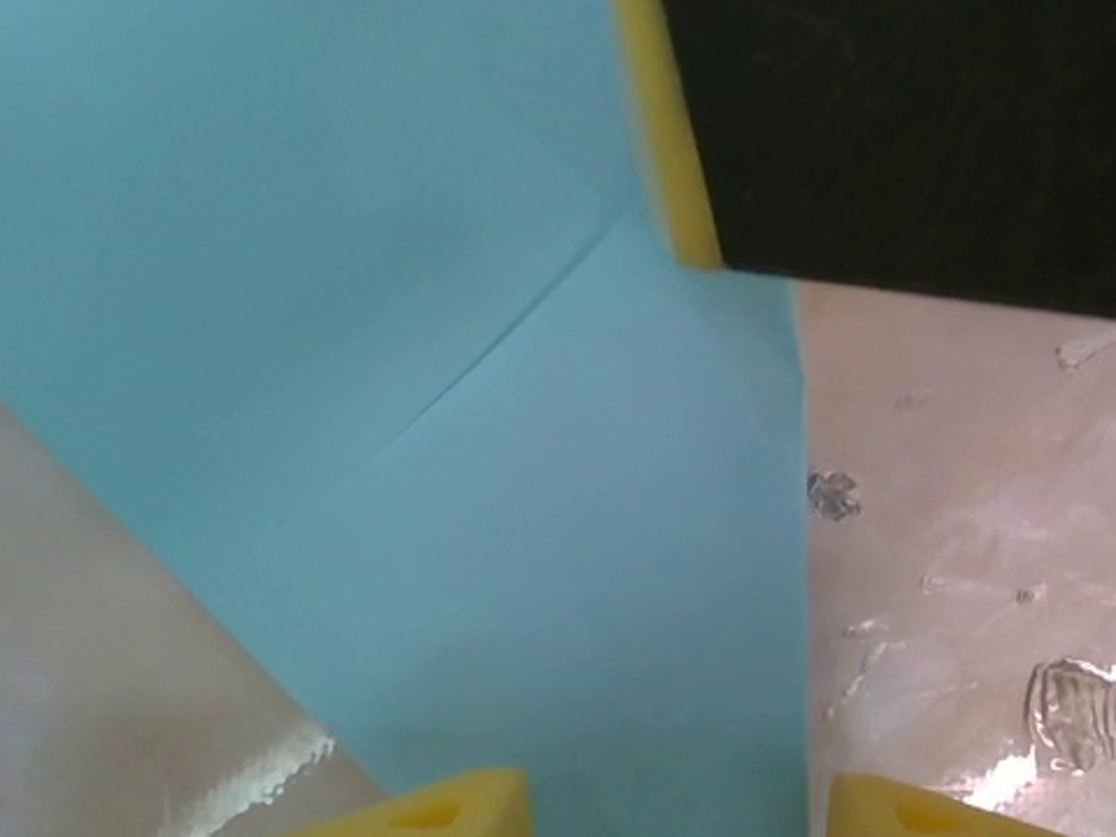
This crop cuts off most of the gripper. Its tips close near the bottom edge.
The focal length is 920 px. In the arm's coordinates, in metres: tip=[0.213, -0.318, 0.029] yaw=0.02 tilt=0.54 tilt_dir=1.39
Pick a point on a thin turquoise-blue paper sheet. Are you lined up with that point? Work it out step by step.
Thin turquoise-blue paper sheet: at (310, 266)
Going straight down, the gripper lands at: (664, 758)
Error right in the picture ≈ -0.045 m
Error up in the picture ≈ 0.061 m
Picture right, in the arm's axes = (cos(yaw), sin(yaw)) = (cos(0.02), sin(0.02)) = (1.000, 0.020)
Picture up, in the arm's axes = (-sin(yaw), cos(yaw)) = (-0.020, 1.000)
Move = error right * picture right + error up * picture up = -0.045 * (1.000, 0.020) + 0.061 * (-0.020, 1.000) = (-0.046, 0.060) m
New position = tip + move = (0.213, -0.318) + (-0.046, 0.060) = (0.167, -0.258) m
Distance to move = sqrt((-0.046)^2 + 0.060^2) = 0.076 m
Lined up (within 0.02 m)? 0.076 >= 0.02, so no
